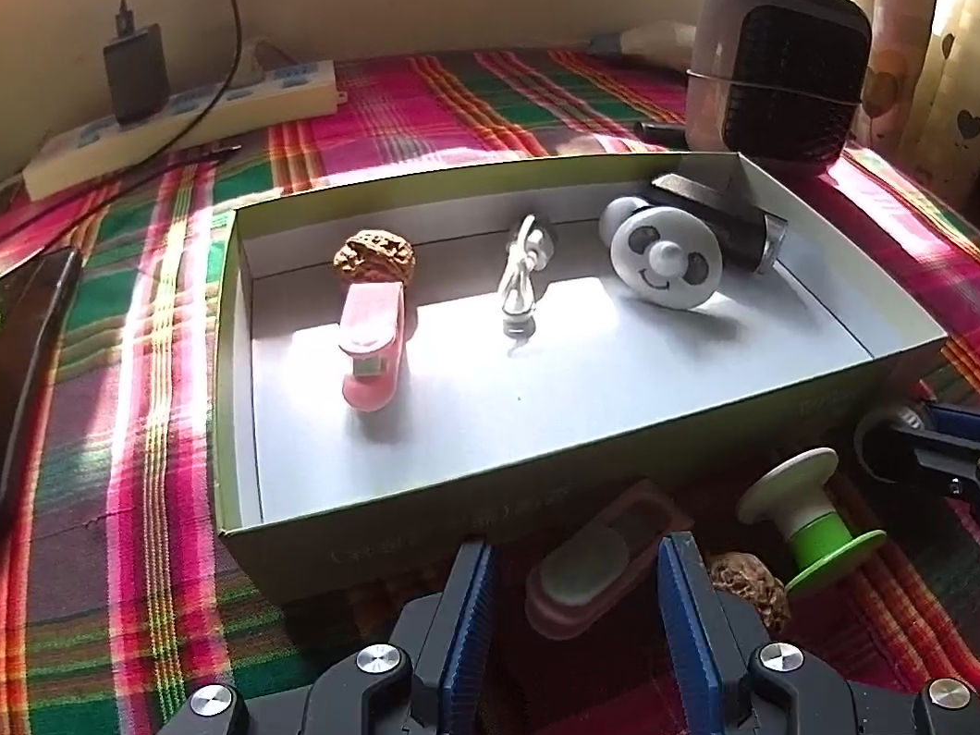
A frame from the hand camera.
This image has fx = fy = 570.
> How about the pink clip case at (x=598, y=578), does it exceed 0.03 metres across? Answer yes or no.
No.
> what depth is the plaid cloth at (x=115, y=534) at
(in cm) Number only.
13
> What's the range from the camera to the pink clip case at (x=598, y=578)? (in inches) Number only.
5
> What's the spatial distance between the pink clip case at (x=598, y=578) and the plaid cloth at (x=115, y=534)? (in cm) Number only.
14
